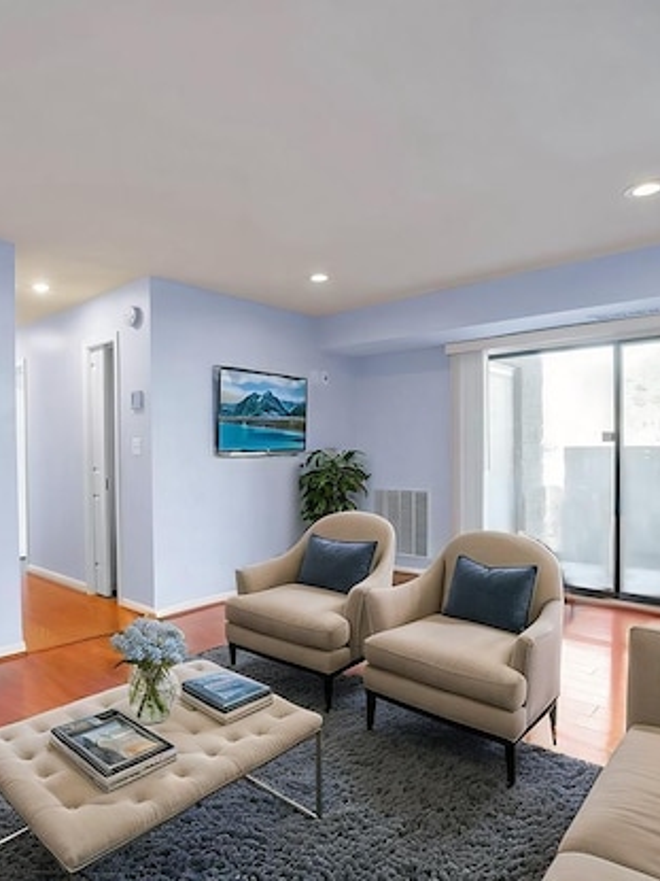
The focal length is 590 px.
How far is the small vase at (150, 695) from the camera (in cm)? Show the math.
Edge pixels: (154, 669), (154, 724)
Physical size ≈ 19.6 cm
Apparent size = 724 − 669 = 55 px
Distance = focal length × physical size / apparent size = 590 × 19.6 / 55 = 210.3 cm
